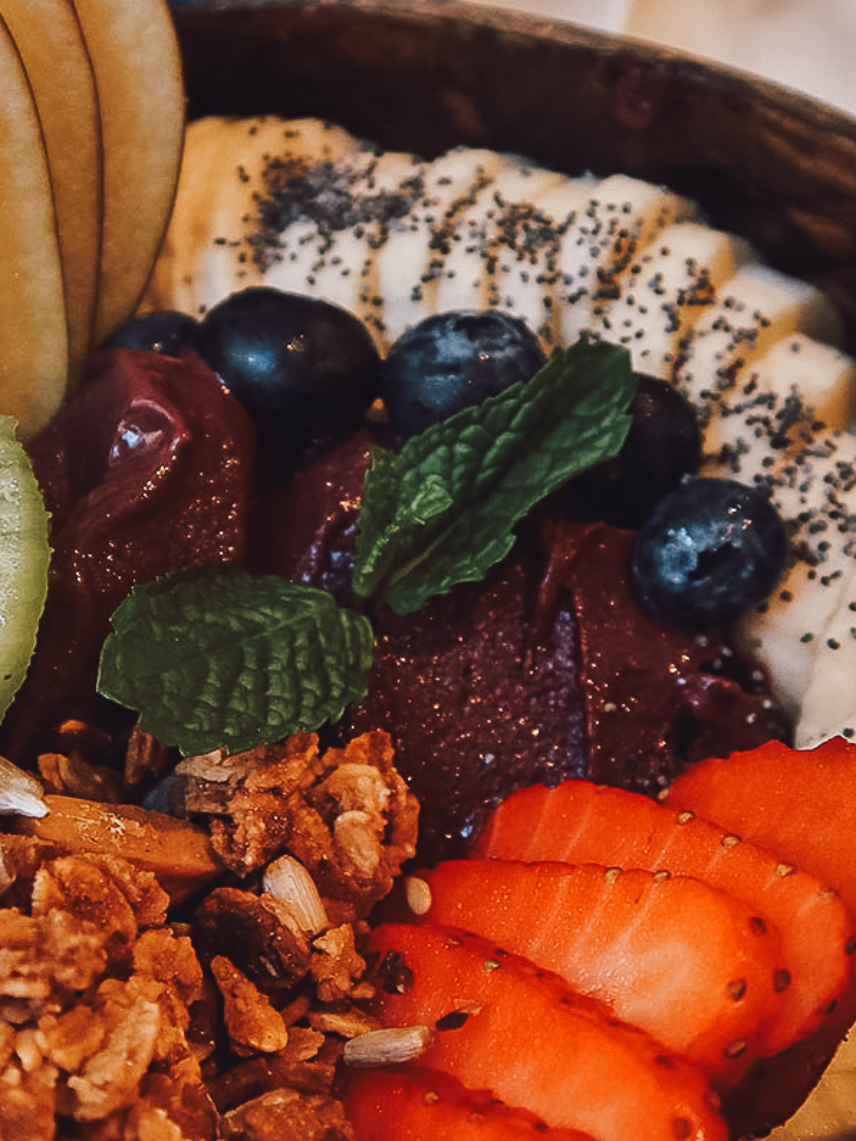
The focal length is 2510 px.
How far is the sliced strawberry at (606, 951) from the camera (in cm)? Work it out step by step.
Edge pixels: (443, 862), (779, 1051)
Physical span ≈ 2.9 cm
Span in pixels = √((779 − 443)² + (1051 − 862)²) = 386 px
Distance = focal length × physical span / span in pixels = 2510 × 2.9 / 386 = 18.9 cm
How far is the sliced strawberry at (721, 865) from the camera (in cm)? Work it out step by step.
Edge pixels: (524, 786), (831, 1012)
Physical span ≈ 3.0 cm
Span in pixels = √((831 − 524)² + (1012 − 786)²) = 381 px
Distance = focal length × physical span / span in pixels = 2510 × 3.0 / 381 = 19.8 cm
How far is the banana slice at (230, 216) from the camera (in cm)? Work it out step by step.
Edge pixels: (141, 310), (376, 151)
Physical span ≈ 2.8 cm
Span in pixels = √((376 − 141)² + (310 − 151)²) = 284 px
Distance = focal length × physical span / span in pixels = 2510 × 2.8 / 284 = 24.7 cm
